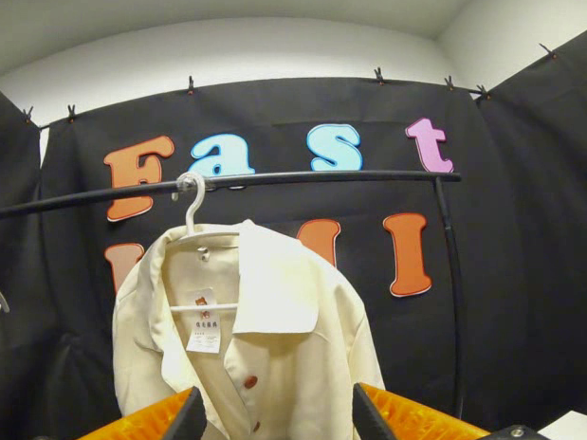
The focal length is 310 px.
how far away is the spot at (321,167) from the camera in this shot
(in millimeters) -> 1132 mm
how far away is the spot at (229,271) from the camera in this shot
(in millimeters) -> 380 mm
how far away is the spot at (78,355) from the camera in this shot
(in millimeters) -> 764 mm
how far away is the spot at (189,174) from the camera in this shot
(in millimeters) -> 423 mm
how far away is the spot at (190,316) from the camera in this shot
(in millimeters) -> 384 mm
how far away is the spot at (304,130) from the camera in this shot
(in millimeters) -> 1185 mm
